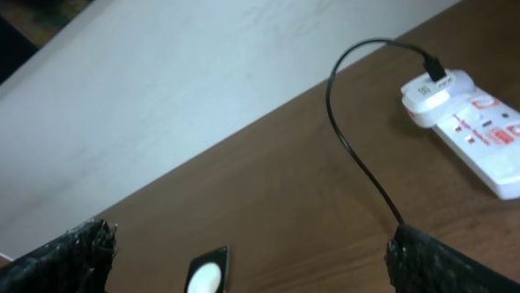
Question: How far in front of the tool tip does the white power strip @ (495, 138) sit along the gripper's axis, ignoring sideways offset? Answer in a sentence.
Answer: Ignoring sideways offset, the white power strip @ (495, 138) is ahead of the fingertips along the tool axis by 0.182m.

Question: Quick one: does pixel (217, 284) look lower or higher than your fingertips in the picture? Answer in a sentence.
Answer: In the picture, pixel (217, 284) appears lower than the fingertips.

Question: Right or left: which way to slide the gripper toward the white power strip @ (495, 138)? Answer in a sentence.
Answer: Horizontally, the white power strip @ (495, 138) is offset from the gripper to the right.

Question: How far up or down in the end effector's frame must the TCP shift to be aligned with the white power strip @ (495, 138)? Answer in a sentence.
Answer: The gripper's vertical error to the white power strip @ (495, 138), expressed in its own frame, is 0.054m down.

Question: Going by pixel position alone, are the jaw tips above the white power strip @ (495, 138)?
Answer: No.

